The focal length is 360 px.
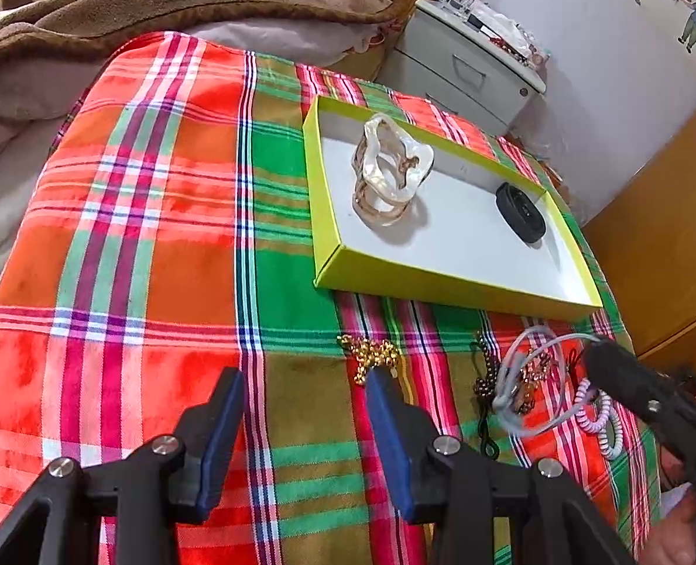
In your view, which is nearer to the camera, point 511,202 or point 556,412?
point 556,412

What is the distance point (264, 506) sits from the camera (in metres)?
0.120

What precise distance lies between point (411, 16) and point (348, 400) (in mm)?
965

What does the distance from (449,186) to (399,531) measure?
26.9 cm

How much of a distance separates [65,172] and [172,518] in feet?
0.629

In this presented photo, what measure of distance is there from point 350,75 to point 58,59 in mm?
694

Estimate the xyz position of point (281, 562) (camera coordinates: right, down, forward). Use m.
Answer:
(-0.022, 0.112, 0.110)

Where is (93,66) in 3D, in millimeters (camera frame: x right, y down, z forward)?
(-265, -237, 262)

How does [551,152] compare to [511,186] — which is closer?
[511,186]

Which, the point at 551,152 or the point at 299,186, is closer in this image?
the point at 299,186

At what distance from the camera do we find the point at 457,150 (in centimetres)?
30.2

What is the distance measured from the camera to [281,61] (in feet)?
1.004

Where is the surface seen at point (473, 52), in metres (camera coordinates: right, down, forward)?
(0.344, -0.585, 0.753)

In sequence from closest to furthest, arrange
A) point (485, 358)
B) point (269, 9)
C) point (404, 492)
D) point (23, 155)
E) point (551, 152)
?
point (404, 492) → point (485, 358) → point (23, 155) → point (269, 9) → point (551, 152)

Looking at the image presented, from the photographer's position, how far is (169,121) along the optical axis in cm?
20.1

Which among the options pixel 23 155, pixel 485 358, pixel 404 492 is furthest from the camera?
pixel 23 155

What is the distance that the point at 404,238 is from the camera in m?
0.236

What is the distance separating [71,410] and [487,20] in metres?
1.227

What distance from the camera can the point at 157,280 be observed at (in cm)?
14.8

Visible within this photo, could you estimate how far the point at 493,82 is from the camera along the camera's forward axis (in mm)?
787

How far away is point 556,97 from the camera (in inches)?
42.39

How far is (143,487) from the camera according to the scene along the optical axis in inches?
2.20

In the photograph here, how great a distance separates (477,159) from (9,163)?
0.475 meters
